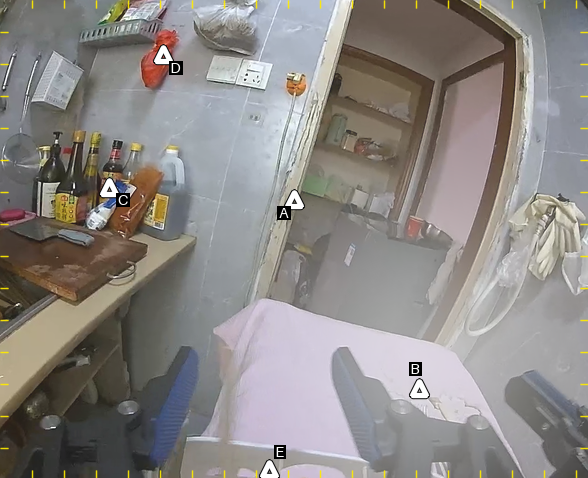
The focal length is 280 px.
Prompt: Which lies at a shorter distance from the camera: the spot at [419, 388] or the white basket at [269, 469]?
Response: The white basket at [269, 469]

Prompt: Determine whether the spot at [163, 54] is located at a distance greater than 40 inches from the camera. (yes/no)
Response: No

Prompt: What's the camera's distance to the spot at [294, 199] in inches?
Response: About 31.1 inches

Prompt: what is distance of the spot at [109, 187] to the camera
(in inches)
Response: About 27.1 inches

